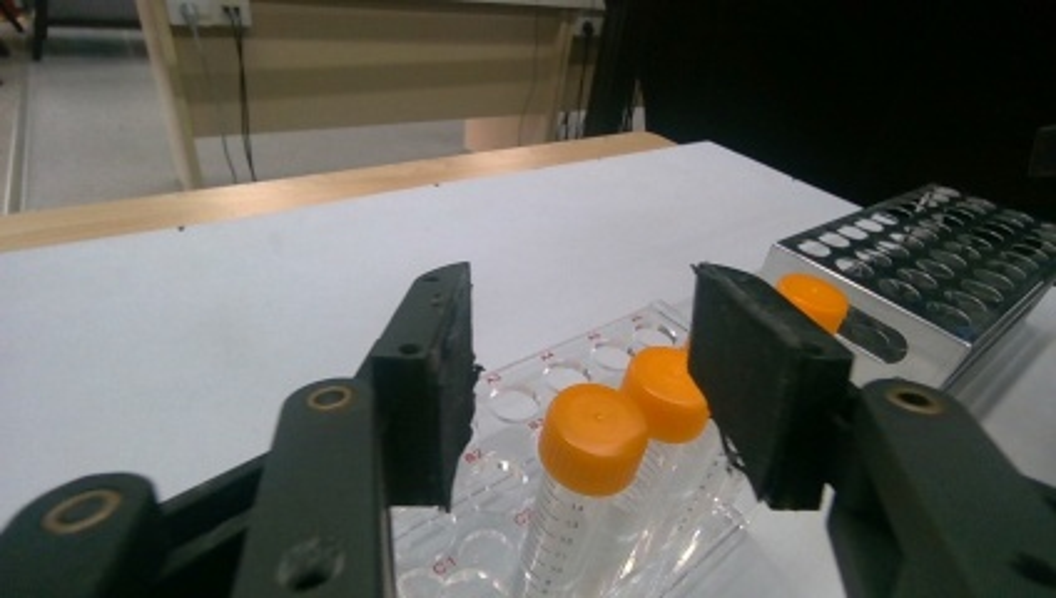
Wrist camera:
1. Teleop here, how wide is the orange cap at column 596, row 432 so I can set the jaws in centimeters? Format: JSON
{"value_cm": 2.0}
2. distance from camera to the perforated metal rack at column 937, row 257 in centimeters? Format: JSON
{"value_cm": 30.9}
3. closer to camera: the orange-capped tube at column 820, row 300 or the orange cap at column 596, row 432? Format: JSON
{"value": "orange cap"}
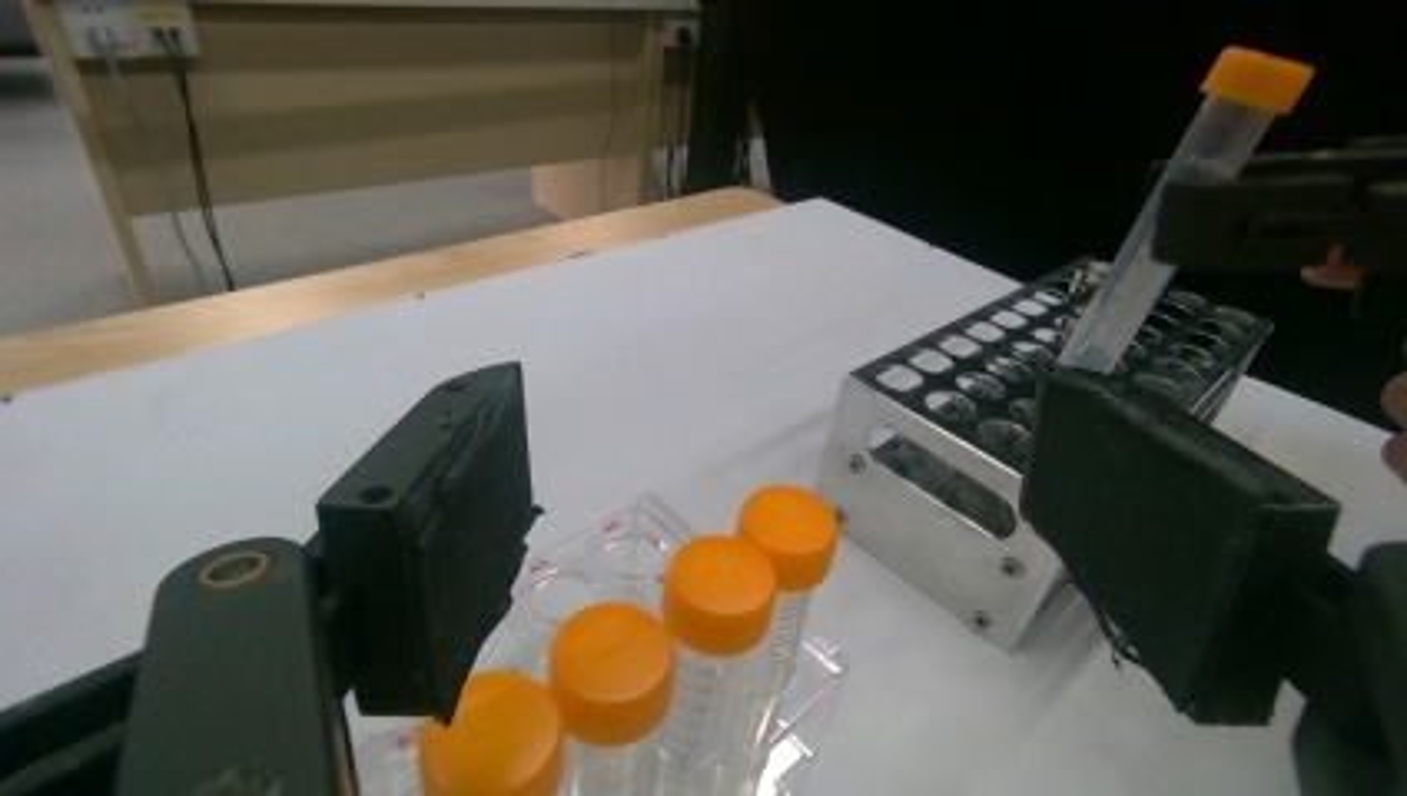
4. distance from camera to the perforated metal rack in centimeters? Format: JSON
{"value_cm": 27.5}
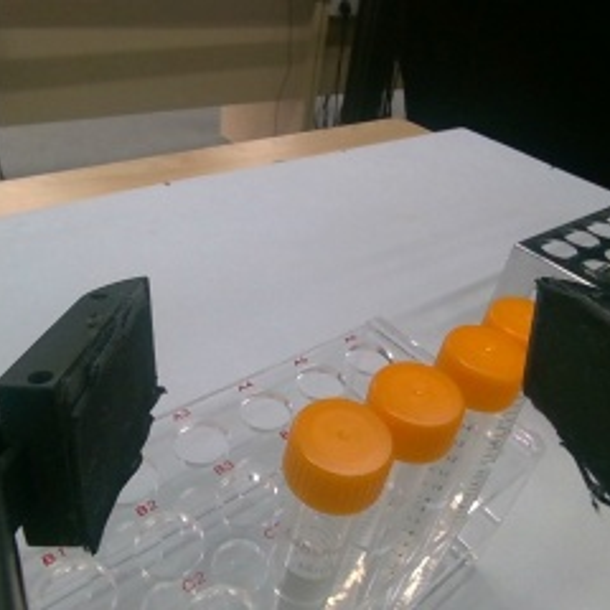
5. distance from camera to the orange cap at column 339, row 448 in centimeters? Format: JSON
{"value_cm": 10.4}
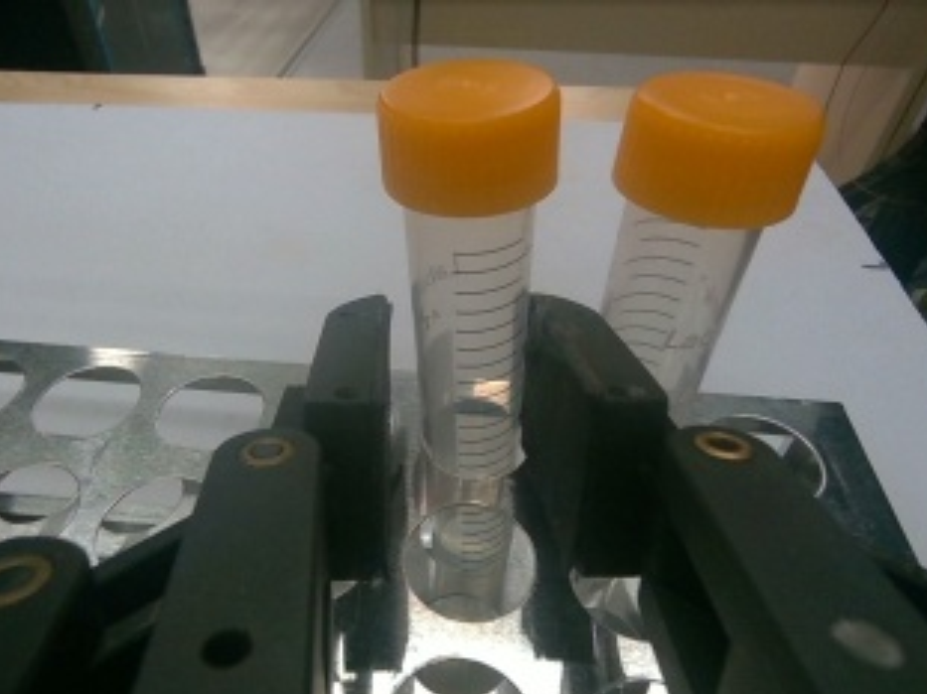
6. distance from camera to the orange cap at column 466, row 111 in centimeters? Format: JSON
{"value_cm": 6.2}
